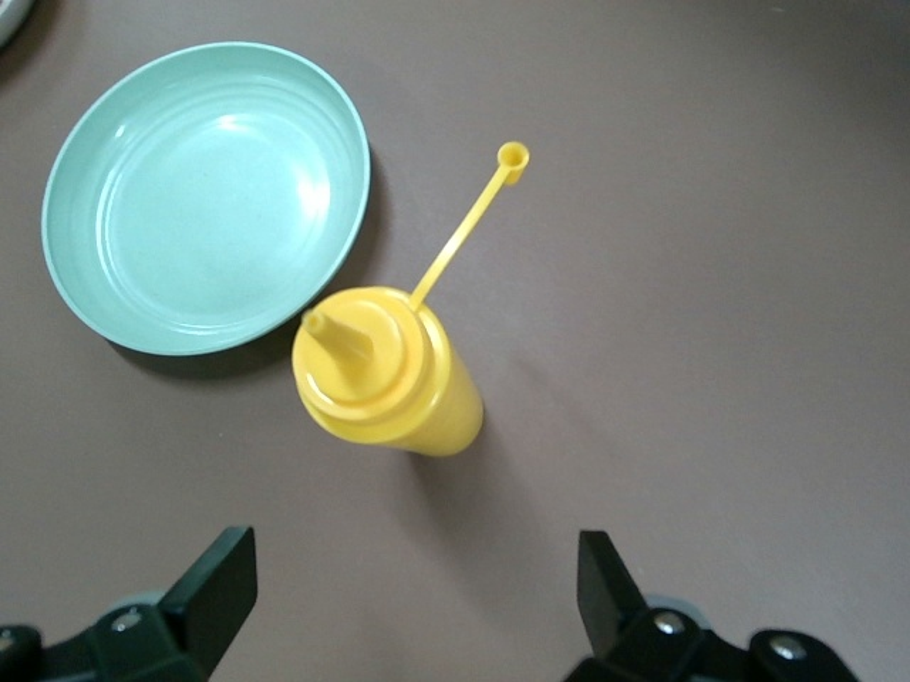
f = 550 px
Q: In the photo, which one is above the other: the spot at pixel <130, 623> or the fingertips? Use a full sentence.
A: The fingertips appear above the spot at pixel <130, 623> in the photo.
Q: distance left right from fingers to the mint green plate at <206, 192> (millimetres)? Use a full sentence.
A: In the left-right direction, the mint green plate at <206, 192> is displaced from the claw by 143 millimetres left.
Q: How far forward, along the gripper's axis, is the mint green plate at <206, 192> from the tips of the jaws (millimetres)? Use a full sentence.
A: Along the gripper's pointing direction, the mint green plate at <206, 192> lies ahead of the fingertips by 193 millimetres.
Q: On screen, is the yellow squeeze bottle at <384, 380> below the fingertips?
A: No.
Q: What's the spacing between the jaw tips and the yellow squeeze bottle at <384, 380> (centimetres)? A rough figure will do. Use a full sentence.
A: The straight-line distance between the gripper tips and the yellow squeeze bottle at <384, 380> is 5 centimetres.
